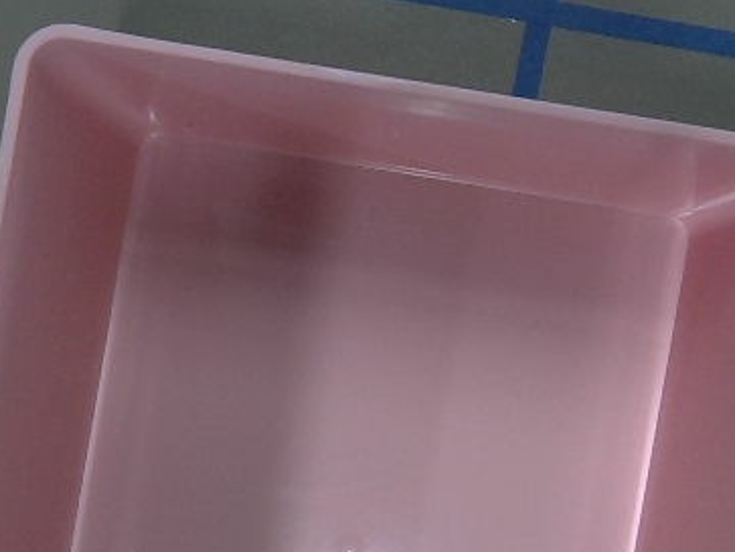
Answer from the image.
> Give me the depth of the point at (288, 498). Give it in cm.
37.0 cm.
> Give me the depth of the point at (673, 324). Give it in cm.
36.9 cm.
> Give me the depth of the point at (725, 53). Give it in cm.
37.5 cm.
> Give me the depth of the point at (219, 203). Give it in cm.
37.6 cm.
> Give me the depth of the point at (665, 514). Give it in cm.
34.7 cm.
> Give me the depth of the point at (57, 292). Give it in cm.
32.5 cm.
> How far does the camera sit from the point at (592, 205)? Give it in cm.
37.0 cm.
